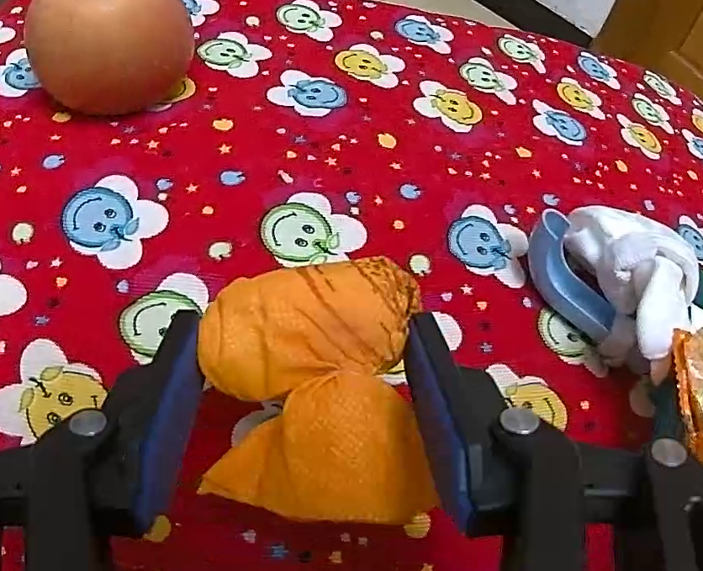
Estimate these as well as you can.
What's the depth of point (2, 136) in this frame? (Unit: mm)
I'd say 176 mm.
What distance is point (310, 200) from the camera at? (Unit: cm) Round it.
Around 20 cm.
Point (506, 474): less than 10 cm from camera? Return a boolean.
true
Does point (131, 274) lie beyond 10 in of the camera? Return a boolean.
false
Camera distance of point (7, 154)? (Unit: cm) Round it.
17 cm from the camera.
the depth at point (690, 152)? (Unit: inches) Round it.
The depth is 12 in.
